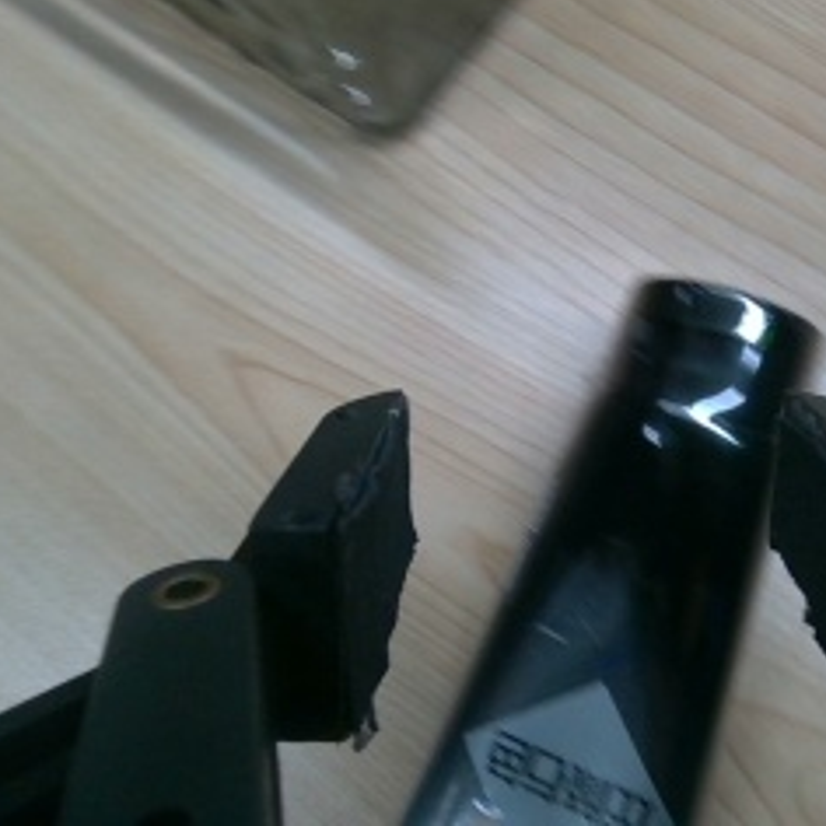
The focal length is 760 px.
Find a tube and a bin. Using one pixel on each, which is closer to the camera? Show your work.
Tube: pixel (645, 565), depth: about 13.0 cm
Bin: pixel (348, 29), depth: about 17.9 cm
Comparison: 13.0 < 17.9
Answer: tube
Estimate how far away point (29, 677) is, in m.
0.17
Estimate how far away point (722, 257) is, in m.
0.17
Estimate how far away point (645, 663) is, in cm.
12.9
